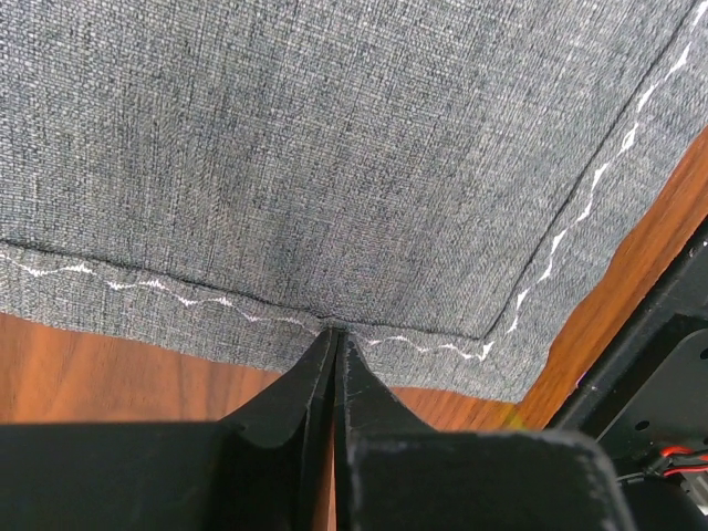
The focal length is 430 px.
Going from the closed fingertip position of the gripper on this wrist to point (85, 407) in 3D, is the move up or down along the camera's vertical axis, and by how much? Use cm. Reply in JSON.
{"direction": "down", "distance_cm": 2.6}

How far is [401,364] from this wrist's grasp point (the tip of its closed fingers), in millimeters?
27

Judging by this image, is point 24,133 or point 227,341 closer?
point 24,133

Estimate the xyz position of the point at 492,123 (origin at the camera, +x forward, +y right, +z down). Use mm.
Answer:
(120, 37, -41)

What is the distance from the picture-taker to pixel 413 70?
4.35 inches

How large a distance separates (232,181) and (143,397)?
0.09 m

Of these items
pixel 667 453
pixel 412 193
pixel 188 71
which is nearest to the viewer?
pixel 188 71

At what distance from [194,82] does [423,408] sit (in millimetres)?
141

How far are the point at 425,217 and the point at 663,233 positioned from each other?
86 mm

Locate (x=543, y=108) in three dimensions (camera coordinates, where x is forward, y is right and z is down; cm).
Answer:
(12.0, 5.1, -4.5)

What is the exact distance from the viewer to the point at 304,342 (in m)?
0.15

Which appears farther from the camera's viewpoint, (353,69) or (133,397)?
(133,397)

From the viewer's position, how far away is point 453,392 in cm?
17.2

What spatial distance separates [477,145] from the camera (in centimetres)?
12.2

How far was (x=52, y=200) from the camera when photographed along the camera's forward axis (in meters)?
0.12

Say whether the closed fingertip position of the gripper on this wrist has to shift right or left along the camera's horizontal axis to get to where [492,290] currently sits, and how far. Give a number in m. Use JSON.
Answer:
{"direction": "right", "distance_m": 0.054}

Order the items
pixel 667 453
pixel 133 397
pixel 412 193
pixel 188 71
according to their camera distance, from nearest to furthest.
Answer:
pixel 188 71 → pixel 412 193 → pixel 133 397 → pixel 667 453

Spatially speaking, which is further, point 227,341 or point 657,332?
point 657,332

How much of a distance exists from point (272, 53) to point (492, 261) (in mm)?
91

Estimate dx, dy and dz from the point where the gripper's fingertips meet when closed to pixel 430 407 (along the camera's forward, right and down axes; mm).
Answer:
(28, 37, 32)

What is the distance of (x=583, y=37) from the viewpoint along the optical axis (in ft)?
0.37

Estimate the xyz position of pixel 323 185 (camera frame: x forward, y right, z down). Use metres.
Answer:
(0.123, -0.011, -0.024)

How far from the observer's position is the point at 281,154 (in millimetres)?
117

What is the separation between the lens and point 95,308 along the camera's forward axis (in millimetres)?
132

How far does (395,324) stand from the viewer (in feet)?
0.49

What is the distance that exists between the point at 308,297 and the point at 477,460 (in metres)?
0.11

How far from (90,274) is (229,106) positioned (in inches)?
2.58
